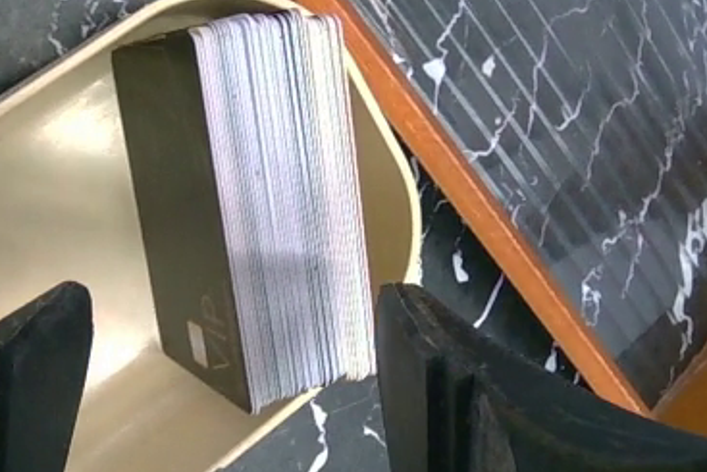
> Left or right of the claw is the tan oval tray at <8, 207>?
That's left.
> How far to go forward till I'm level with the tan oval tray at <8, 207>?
The tan oval tray at <8, 207> is 1.8 inches ahead.
